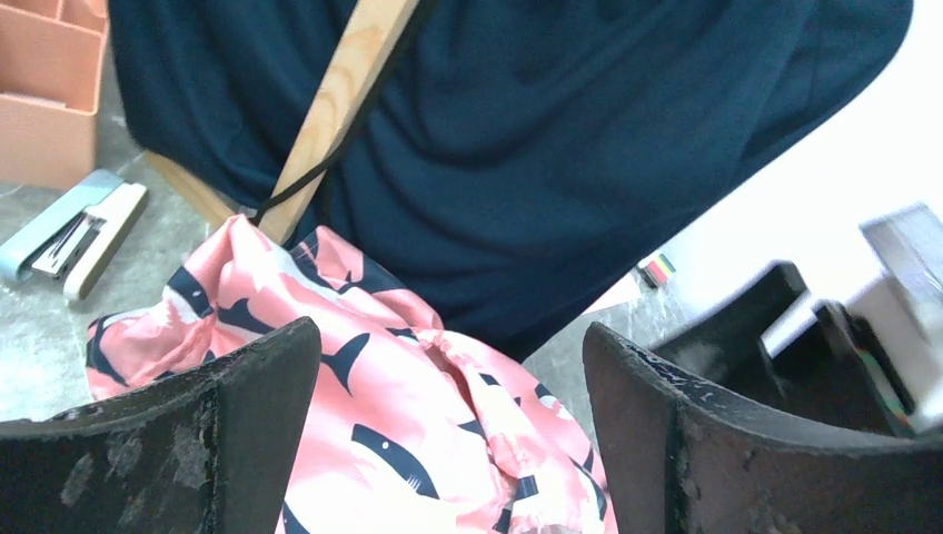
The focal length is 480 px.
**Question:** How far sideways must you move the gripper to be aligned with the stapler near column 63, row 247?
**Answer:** 27.8cm to the left to line up with the stapler near column 63, row 247.

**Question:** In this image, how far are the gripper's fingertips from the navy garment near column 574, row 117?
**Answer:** Around 20.6cm, I'd say.

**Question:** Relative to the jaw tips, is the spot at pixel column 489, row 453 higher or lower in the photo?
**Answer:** The spot at pixel column 489, row 453 is lower in the photo.

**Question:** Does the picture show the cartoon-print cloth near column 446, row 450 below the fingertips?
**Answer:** Yes.

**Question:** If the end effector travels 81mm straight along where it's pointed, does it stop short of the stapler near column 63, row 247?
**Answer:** yes

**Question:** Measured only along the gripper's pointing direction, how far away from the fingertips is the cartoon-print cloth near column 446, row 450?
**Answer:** Something like 2.6cm.

